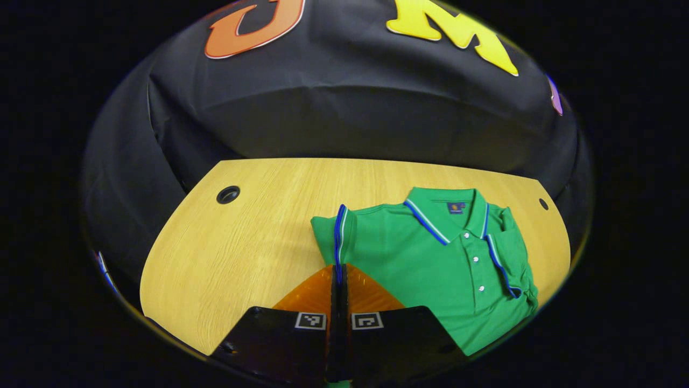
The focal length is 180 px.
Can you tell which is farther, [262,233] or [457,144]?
[457,144]

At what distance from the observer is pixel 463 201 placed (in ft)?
0.857

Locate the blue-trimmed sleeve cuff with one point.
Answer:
(339,237)

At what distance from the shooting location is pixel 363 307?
0.249 ft

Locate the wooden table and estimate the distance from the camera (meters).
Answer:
(242, 242), 0.207 meters

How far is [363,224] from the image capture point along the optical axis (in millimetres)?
238

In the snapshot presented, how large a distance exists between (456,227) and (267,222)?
287mm

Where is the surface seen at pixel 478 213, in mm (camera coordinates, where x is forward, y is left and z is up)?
(230, -235, -31)

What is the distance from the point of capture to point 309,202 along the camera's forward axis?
10.66 inches

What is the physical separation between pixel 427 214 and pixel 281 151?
0.338 m

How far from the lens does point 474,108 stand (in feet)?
0.773

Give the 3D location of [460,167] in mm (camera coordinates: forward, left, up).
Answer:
(349, -291, 83)

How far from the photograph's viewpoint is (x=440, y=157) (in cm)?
34.7

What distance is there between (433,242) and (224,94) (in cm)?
51.7

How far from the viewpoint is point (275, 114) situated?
30.1 cm

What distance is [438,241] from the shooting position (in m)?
0.209

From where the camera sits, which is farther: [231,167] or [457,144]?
[231,167]

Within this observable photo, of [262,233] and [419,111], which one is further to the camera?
[419,111]

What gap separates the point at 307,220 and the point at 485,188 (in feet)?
1.248
